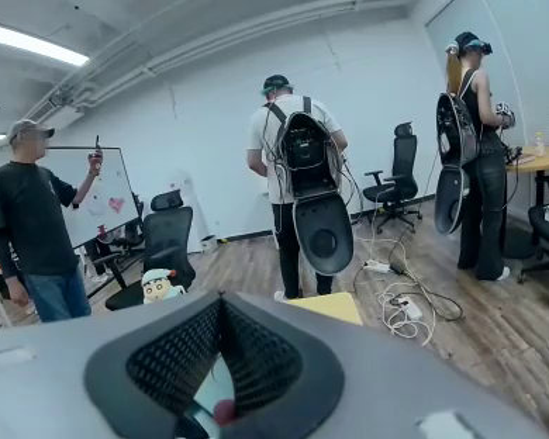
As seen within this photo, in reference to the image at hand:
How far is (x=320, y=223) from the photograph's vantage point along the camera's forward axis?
1.255 m

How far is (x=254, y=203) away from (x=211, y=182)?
67.6cm

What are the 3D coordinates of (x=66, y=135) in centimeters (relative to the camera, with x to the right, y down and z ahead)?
(-395.9, -154.6, 268.1)

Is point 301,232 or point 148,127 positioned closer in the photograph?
point 301,232

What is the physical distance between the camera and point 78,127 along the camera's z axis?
2.635 m

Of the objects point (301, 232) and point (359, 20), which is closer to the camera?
point (301, 232)

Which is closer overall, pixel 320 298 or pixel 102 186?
pixel 320 298

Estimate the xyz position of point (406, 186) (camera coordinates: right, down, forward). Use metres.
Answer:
(1.466, -0.324, 2.272)

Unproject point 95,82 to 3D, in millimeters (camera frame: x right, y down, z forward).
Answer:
(-2706, -2112, 2122)

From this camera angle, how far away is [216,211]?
303.3 cm

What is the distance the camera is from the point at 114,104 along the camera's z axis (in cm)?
254.7

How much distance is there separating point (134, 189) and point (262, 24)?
9.967ft

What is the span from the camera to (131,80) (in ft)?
6.770

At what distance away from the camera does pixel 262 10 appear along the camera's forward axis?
2.060 metres

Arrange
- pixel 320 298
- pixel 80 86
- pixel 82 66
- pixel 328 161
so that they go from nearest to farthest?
1. pixel 320 298
2. pixel 328 161
3. pixel 82 66
4. pixel 80 86

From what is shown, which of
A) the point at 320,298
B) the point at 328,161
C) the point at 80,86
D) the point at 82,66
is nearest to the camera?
the point at 320,298

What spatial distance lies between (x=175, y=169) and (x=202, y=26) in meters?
2.137

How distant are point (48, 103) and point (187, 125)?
7.714ft

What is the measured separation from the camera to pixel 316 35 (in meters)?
2.246

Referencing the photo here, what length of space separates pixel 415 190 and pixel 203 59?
3.172 m

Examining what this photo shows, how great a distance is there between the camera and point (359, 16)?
211.5 centimetres

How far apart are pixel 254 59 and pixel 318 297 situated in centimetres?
294.2

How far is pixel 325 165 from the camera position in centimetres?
118.7
